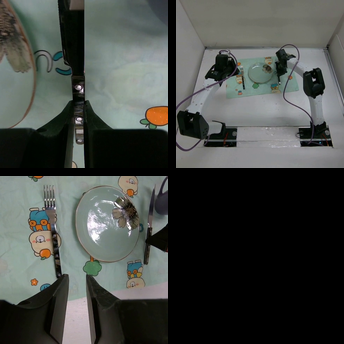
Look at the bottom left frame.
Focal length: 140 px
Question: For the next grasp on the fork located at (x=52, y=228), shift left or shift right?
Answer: left

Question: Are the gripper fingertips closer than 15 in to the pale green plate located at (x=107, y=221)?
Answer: Yes.

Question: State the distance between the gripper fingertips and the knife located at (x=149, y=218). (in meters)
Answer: 0.391

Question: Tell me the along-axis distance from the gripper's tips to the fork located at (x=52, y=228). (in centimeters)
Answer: 17.8

